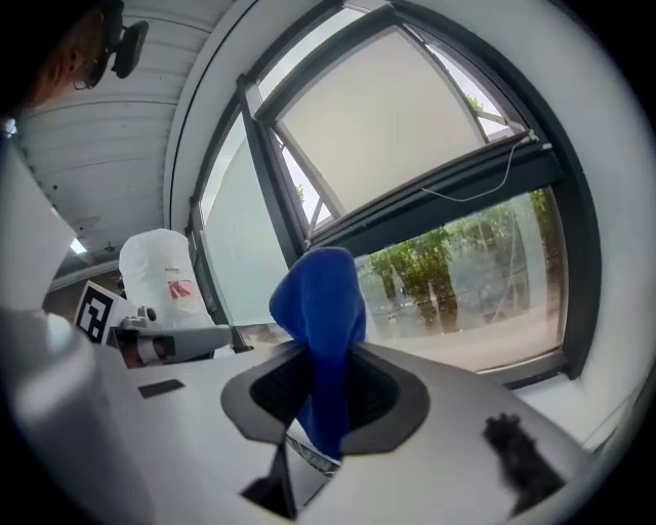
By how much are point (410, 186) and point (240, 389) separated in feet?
1.487

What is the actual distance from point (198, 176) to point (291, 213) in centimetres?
185.2

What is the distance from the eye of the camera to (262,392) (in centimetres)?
5.4

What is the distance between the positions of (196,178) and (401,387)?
2400mm

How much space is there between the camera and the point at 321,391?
8.3 cm

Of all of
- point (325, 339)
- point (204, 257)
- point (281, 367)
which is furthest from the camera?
point (204, 257)

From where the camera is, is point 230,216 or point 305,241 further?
point 230,216

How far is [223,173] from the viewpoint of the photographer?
104.4 centimetres

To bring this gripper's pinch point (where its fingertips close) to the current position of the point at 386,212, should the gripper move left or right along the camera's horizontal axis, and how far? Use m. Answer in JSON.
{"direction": "right", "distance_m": 0.158}

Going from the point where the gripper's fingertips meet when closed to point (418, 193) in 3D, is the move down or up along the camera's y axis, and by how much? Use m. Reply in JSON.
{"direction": "up", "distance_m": 0.223}

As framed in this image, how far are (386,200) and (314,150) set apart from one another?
539 mm

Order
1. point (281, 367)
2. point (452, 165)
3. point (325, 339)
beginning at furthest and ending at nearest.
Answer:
point (452, 165), point (325, 339), point (281, 367)

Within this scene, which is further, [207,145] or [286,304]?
[207,145]

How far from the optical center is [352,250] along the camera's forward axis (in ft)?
1.611

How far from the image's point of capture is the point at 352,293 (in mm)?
100

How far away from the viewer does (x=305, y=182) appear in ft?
2.487

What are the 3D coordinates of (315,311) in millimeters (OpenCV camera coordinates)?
(-9, 31, 95)

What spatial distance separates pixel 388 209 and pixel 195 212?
2.331 metres

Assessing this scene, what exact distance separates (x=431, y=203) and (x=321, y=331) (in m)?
0.404

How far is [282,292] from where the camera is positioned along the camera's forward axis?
0.357 feet

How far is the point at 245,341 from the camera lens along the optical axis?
5.545 feet

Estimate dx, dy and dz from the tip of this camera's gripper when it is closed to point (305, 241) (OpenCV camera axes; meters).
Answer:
(-0.084, -0.132, 0.465)

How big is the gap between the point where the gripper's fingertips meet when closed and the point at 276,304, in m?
0.040

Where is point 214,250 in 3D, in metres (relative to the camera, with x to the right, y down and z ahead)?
(-1.266, -0.129, 1.466)

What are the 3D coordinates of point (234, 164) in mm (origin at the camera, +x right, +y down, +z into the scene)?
(-712, -727, 927)

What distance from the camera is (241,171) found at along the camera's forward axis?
887 mm

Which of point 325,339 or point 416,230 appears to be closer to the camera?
point 325,339
